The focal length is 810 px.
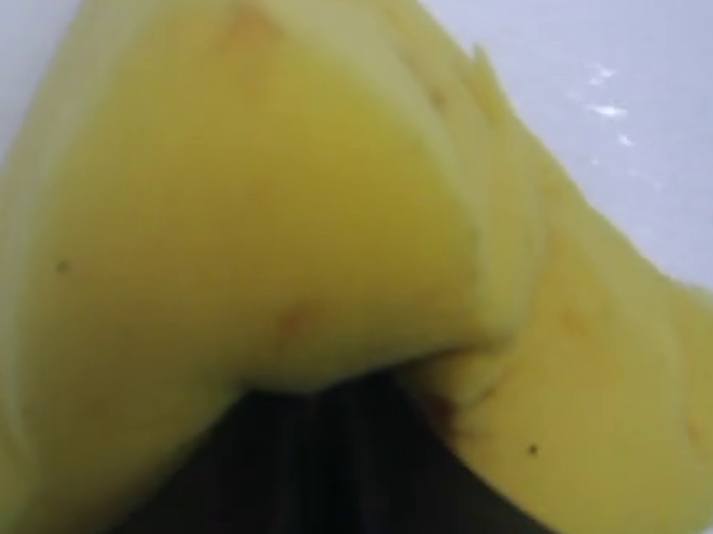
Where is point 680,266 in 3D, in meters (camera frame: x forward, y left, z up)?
(0.139, -0.053, 0.000)

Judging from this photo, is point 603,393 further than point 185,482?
Yes

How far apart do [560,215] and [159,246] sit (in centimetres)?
6.2

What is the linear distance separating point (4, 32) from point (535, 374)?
9.2 cm

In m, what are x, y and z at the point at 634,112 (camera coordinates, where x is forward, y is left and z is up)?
(0.128, -0.043, 0.024)

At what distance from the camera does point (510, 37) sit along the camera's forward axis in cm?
12.2

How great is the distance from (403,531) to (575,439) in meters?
0.063

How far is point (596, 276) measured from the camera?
0.129m

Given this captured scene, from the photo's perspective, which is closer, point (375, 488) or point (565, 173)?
point (375, 488)

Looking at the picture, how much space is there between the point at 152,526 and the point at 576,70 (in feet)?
0.301

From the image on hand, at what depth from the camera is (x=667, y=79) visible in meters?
0.128

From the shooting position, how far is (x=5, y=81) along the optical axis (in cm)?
11.5

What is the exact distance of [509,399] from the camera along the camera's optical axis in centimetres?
12.3

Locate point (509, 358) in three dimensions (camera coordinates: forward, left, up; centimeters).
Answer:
(12.3, -2.2, -1.3)

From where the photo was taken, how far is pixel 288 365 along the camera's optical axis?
4.10 inches

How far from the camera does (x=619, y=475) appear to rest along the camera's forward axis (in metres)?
0.129

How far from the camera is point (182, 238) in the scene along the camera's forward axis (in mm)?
104

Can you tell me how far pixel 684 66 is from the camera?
0.127m

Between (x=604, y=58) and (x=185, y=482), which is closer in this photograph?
(x=185, y=482)

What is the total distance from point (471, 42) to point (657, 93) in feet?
0.101

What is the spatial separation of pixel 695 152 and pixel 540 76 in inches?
1.13
